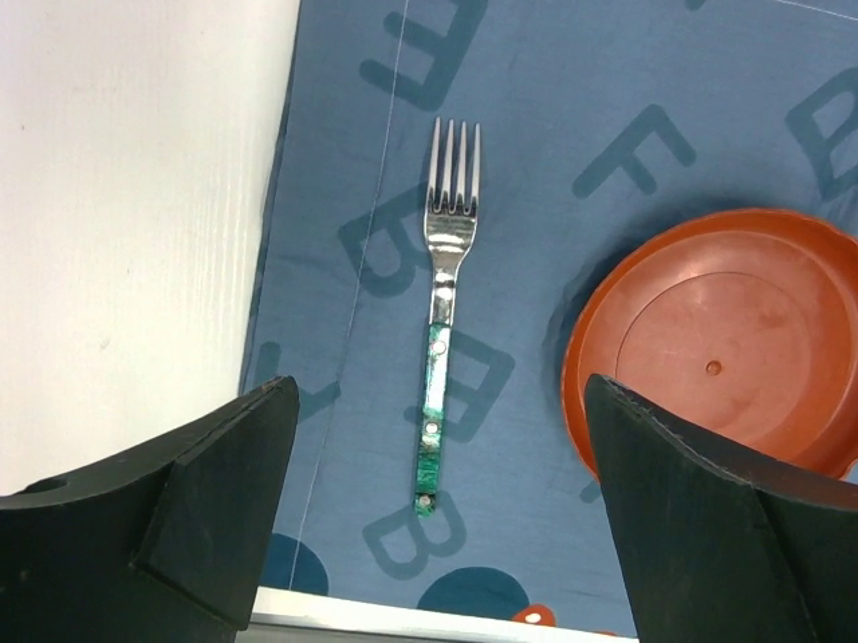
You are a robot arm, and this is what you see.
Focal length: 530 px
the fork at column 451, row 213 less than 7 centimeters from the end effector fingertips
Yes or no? no
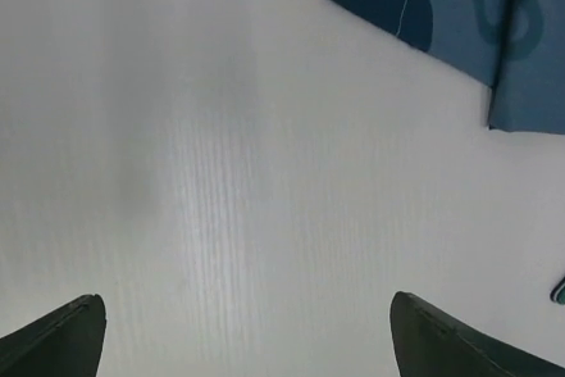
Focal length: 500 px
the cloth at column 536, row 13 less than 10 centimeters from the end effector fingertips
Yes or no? no
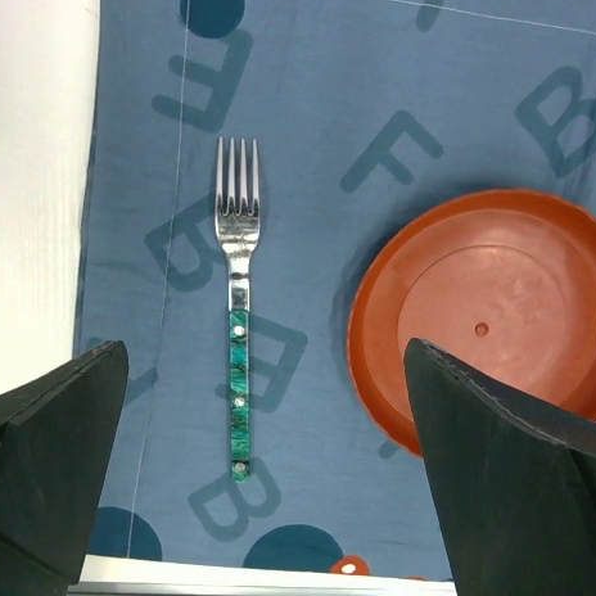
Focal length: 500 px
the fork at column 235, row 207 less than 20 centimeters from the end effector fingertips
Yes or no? yes
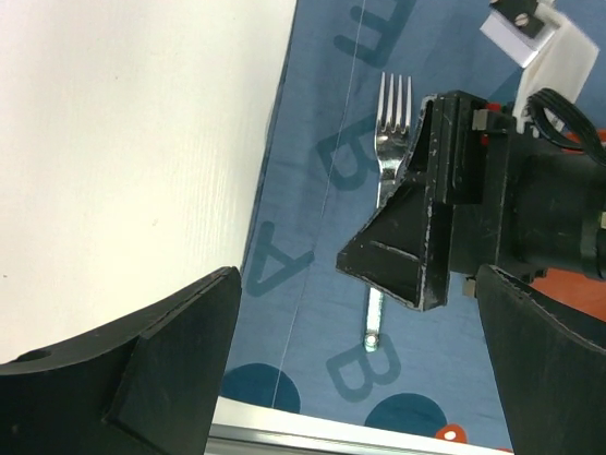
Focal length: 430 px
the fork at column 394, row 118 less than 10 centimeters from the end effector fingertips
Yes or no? no
